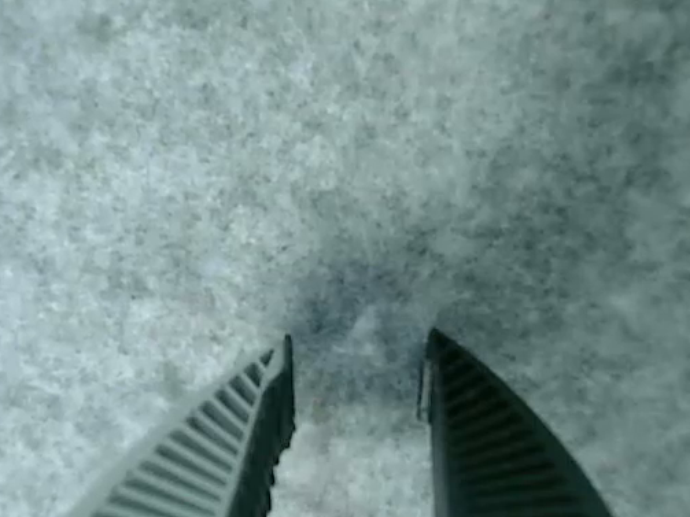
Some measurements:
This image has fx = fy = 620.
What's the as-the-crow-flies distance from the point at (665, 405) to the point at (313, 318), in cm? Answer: About 7.2 cm.
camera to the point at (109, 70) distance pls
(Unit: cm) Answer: About 11.8 cm.
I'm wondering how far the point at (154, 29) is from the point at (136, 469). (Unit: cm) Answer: About 7.7 cm.
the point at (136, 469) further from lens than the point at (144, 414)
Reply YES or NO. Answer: NO.
